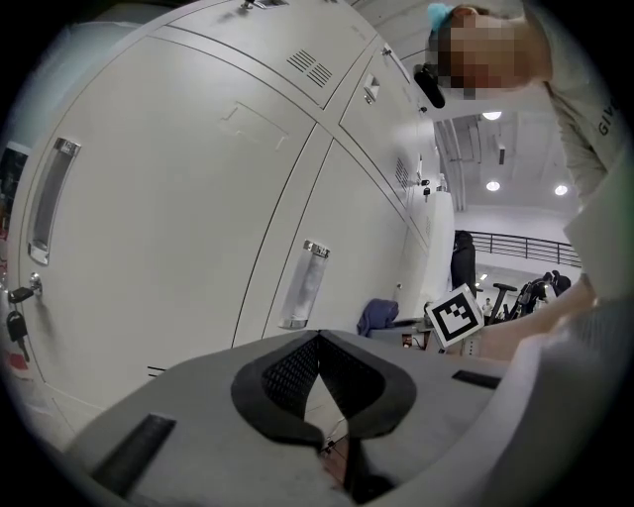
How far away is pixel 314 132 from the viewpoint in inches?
6.14

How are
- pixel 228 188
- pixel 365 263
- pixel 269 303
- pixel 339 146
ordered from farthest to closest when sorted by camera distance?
pixel 365 263 → pixel 339 146 → pixel 269 303 → pixel 228 188

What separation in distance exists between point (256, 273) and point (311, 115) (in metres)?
0.203

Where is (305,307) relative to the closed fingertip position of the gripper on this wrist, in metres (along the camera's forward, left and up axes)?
(0.071, 0.023, -0.014)

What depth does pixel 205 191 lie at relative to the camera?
0.334 ft

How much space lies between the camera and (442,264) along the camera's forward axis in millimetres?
525

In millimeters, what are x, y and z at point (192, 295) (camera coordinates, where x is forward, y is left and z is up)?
(104, 107, -36)

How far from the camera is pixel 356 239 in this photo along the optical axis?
22.4cm

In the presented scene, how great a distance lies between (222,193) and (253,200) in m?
0.028

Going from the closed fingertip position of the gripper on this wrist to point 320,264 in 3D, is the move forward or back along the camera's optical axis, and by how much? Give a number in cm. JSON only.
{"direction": "forward", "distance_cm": 7.7}

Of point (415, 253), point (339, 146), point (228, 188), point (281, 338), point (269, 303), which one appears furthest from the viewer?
point (415, 253)

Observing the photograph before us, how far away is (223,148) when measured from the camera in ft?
0.337

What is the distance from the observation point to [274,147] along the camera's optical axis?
0.432ft

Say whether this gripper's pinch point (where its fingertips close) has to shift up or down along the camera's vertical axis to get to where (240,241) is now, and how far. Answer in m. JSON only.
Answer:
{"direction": "up", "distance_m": 0.065}

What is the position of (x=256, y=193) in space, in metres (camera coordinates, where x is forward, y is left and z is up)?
(0.129, 0.058, 0.056)

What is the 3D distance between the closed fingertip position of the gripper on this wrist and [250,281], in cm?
8.2

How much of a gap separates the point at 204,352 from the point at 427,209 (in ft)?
2.260

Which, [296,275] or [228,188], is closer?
[228,188]

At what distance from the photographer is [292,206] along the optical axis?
0.154 meters

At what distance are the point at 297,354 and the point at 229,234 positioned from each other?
109 mm

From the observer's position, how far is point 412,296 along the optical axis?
0.459 metres

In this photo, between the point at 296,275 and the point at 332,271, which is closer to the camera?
the point at 296,275

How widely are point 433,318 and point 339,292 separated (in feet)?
0.468

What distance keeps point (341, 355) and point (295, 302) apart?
0.101m

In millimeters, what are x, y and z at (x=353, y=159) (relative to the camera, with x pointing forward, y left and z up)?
(202, -54, 143)

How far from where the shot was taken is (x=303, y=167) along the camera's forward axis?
6.11 inches

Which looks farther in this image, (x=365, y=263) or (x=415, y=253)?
(x=415, y=253)
